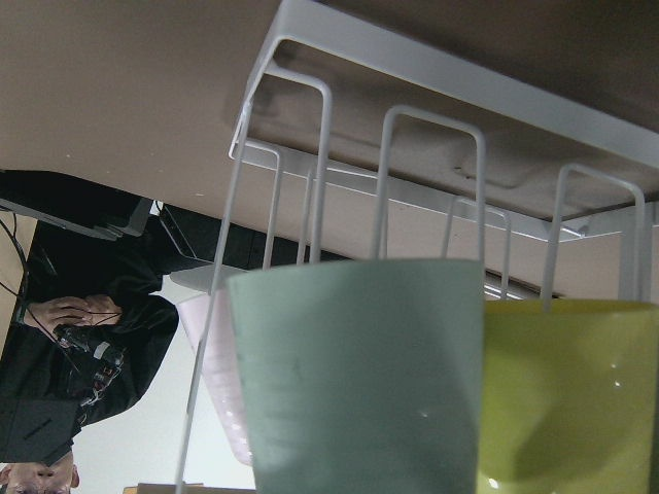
The surface at 386,48 is at a depth of fifteen centimetres.
In this image, the depth of the surface at 148,150 is roughly thirty-two centimetres.
In this photo, of the surface at 15,128 and the surface at 421,165, the more distant one is the surface at 15,128.
The camera is separated from the surface at 1,175 by forty-three centimetres.
